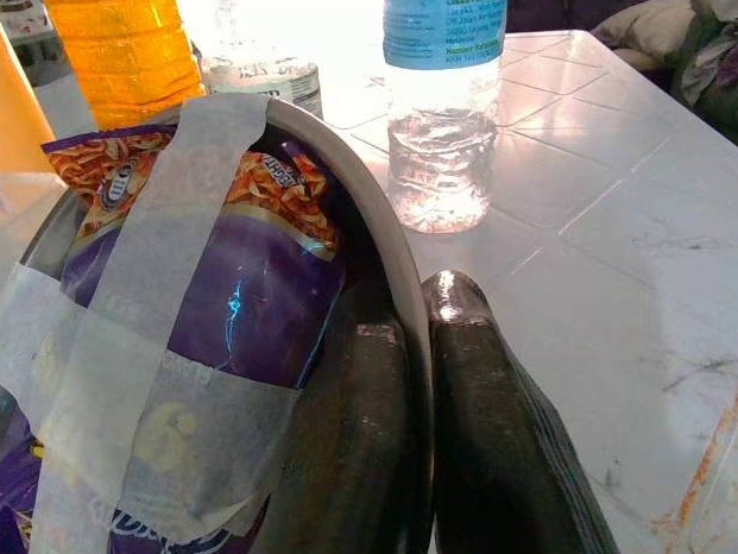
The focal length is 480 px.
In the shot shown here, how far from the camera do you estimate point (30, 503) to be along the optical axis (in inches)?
4.45

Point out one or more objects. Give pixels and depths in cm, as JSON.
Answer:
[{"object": "purple snack packet", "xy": [220, 312], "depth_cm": 9.3}]

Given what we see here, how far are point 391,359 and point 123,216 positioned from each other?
0.085 m

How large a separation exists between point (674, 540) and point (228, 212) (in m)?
0.146

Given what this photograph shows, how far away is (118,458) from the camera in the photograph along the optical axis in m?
0.092

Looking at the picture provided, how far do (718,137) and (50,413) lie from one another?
422 mm

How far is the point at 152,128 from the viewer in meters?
0.123

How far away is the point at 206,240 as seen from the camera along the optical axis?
0.097 m

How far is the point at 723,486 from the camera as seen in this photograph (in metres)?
0.142

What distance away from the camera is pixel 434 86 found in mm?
221

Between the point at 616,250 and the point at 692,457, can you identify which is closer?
the point at 692,457

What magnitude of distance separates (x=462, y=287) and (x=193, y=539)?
0.069m

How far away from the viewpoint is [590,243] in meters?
0.248

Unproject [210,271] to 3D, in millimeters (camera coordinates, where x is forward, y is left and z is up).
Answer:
(95, 31, 1)

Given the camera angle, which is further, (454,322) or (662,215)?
(662,215)

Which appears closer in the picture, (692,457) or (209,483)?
(209,483)

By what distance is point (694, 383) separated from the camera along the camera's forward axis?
0.172 m

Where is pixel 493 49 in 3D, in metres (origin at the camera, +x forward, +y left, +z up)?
(0.207, -0.055, 0.100)
